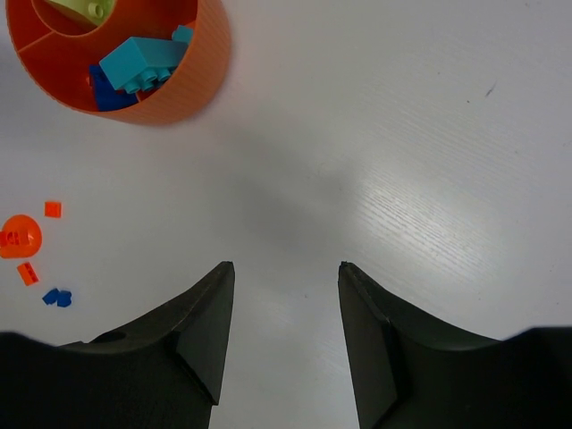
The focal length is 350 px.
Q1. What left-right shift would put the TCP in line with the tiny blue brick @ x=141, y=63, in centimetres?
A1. left 9 centimetres

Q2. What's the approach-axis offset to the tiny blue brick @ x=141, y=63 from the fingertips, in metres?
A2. about 0.13 metres

